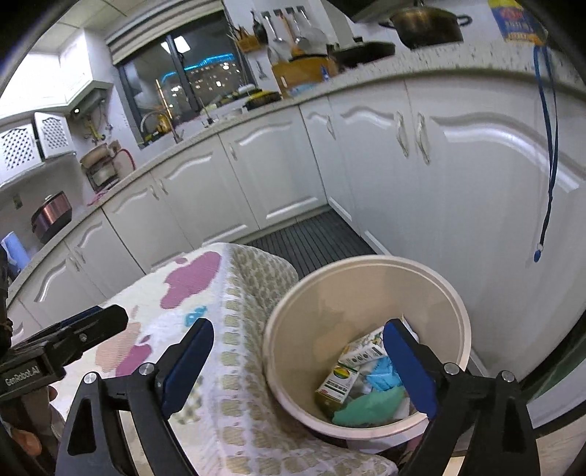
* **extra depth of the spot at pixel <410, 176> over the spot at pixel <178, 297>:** 154 millimeters
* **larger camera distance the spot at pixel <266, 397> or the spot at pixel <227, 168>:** The spot at pixel <227, 168>
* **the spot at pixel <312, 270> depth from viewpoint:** 1062 millimeters
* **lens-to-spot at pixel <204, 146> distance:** 1057 millimeters
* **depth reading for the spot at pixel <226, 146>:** 1090 millimeters
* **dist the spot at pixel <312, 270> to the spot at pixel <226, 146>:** 811 millimeters
